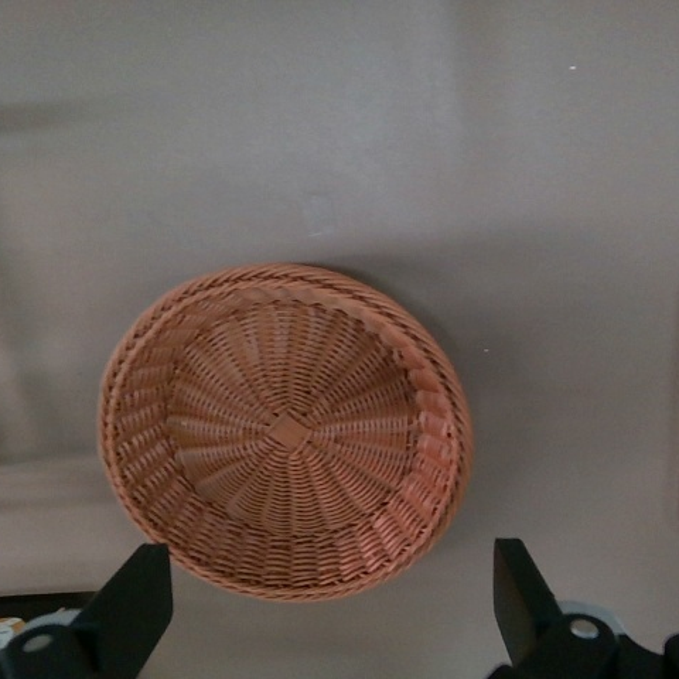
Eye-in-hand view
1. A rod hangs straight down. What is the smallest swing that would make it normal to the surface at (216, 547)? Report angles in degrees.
57
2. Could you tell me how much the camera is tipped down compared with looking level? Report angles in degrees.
73
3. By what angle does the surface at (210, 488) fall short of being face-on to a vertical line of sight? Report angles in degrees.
27
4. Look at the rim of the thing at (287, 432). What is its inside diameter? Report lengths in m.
0.26
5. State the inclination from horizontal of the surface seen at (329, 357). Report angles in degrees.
5
